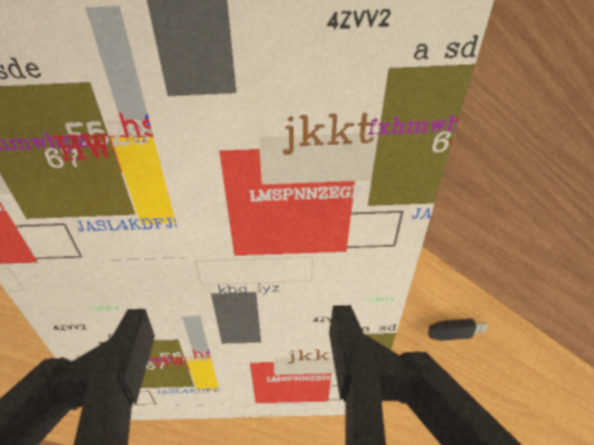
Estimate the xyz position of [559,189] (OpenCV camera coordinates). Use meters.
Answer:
(0.110, -0.013, 0.163)

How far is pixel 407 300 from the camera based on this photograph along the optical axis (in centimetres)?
20.2

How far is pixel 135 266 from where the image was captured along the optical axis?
17.3 centimetres

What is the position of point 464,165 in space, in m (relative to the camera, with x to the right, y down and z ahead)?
(0.066, -0.022, 0.153)

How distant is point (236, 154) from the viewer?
0.141 meters

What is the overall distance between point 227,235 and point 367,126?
7.6cm

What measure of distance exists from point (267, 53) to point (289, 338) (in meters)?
0.158

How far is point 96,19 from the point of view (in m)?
0.109

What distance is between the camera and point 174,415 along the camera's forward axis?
0.889 ft

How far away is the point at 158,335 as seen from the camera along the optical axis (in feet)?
0.685

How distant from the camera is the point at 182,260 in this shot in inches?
6.81

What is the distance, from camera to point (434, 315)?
0.211 meters

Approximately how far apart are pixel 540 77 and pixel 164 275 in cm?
17.4
